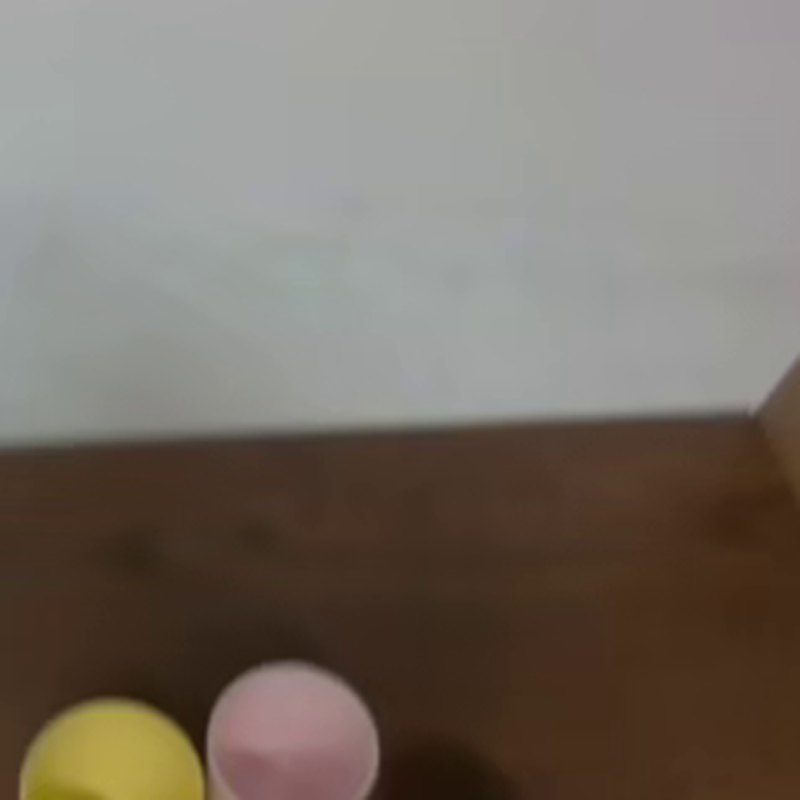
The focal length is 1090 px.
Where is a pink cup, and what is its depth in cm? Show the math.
Position in the image: (292, 728)
Opposite edges: (209, 764), (376, 764)
Apparent size = 376 - 209 = 167 px
True size ≈ 7.5 cm
Depth = focal length * true size / apparent size = 1090 * 7.5 / 167 = 49.0 cm
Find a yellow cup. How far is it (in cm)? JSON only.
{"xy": [112, 771], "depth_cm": 48.6}
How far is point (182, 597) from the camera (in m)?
0.607
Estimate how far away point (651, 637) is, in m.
0.649
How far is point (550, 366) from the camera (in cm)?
69.0
